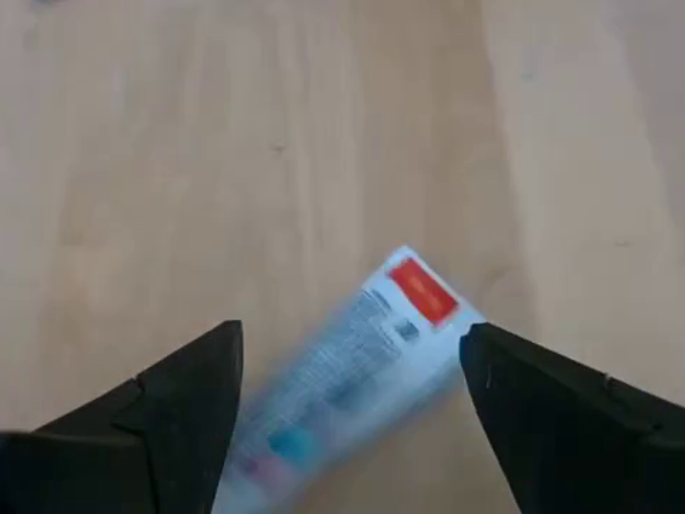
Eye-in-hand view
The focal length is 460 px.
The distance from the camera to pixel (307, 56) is 16.1 centimeters.
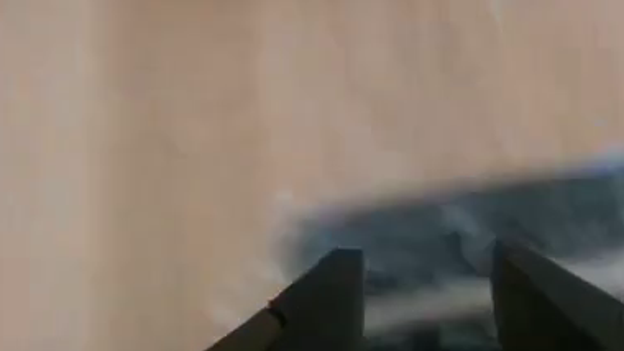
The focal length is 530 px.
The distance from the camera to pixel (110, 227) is 15.8 centimeters.
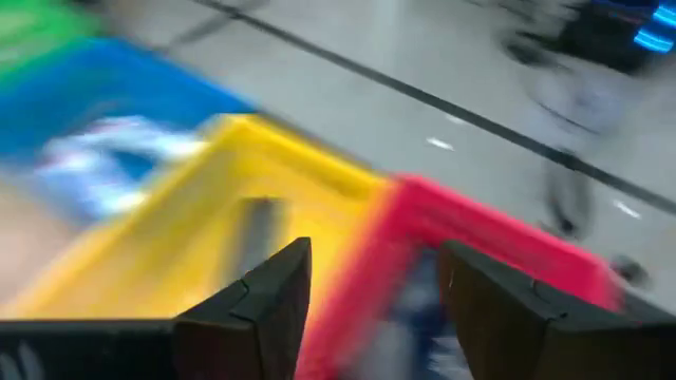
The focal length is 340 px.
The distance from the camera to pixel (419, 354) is 17.7 centimeters.
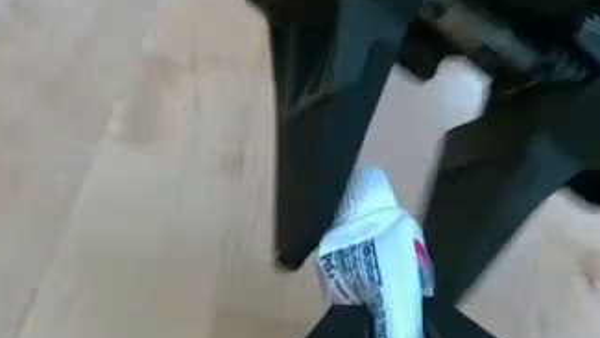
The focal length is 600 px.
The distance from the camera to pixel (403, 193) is 23.4 centimeters.
